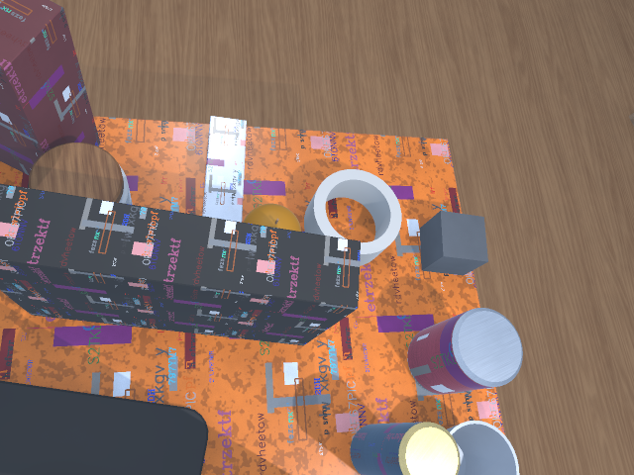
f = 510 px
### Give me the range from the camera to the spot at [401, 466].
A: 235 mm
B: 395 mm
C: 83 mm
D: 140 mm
B

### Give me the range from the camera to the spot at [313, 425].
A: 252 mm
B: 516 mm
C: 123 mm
B

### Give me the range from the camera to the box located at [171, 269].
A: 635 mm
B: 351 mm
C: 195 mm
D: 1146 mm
B

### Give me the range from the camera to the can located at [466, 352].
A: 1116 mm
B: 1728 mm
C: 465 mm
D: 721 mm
C

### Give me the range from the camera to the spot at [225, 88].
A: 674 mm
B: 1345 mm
B

